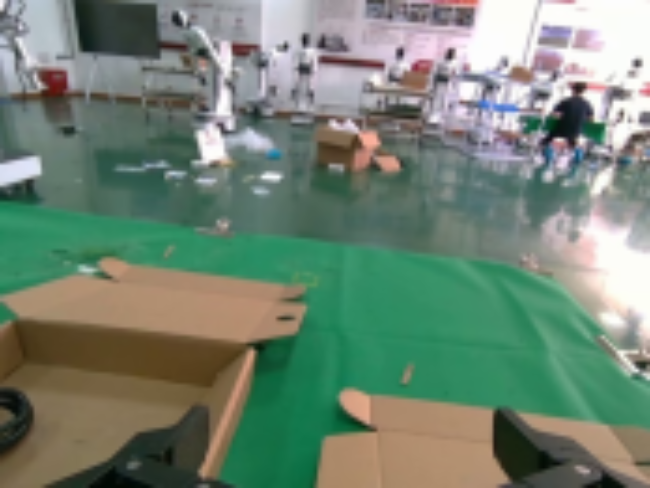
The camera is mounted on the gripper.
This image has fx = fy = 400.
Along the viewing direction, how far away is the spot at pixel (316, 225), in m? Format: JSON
{"value_m": 3.0}
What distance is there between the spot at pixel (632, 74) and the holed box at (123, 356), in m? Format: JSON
{"value_m": 7.0}
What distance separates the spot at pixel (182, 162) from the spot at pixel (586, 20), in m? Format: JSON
{"value_m": 5.7}
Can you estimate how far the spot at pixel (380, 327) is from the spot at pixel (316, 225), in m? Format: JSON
{"value_m": 2.5}
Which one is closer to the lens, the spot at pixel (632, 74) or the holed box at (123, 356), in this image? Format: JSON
{"value": "holed box at (123, 356)"}
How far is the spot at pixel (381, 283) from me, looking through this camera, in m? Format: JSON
{"value_m": 0.6}
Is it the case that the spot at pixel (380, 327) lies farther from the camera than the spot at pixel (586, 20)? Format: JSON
{"value": false}
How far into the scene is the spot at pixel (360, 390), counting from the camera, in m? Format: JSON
{"value_m": 0.4}
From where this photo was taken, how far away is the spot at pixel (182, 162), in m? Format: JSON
{"value_m": 4.0}
